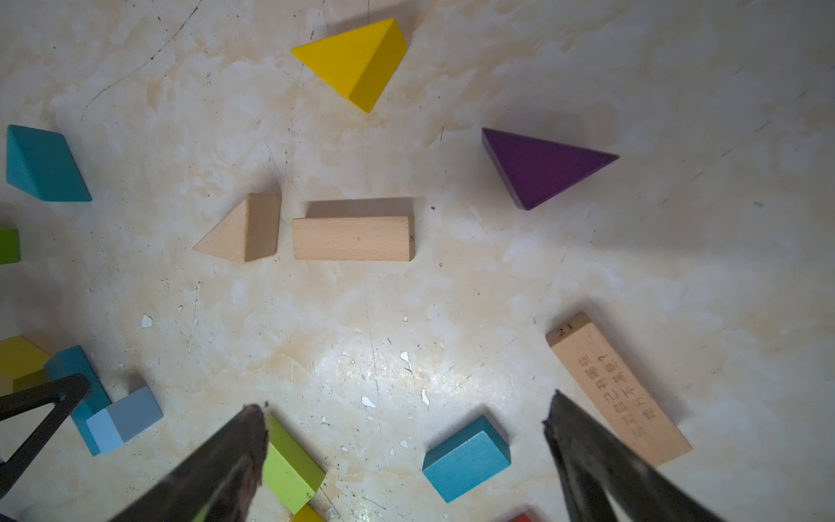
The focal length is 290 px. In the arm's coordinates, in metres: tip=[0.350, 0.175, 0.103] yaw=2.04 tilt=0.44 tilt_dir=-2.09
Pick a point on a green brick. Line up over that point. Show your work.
Green brick: at (294, 475)
Spot straight below the gripper: (446, 327)
Offset right in the picture ≈ -0.104 m
Offset up in the picture ≈ -0.106 m
Picture right, in the arm's axes = (cos(yaw), sin(yaw)) = (cos(2.04), sin(2.04)) = (-0.452, 0.892)
Picture up, in the arm's axes = (-sin(yaw), cos(yaw)) = (-0.892, -0.452)
Move = offset right × picture right + offset up × picture up = -0.104 × (-0.452, 0.892) + (-0.106) × (-0.892, -0.452) = (0.142, -0.045) m
Goal = tip + move = (0.350, 0.175) + (0.142, -0.045) = (0.492, 0.130) m
Distance to move = √(0.142² + (-0.045)²) = 0.149 m
Lined up before moving (within 0.02 m)? 0.149 ≥ 0.02, so no
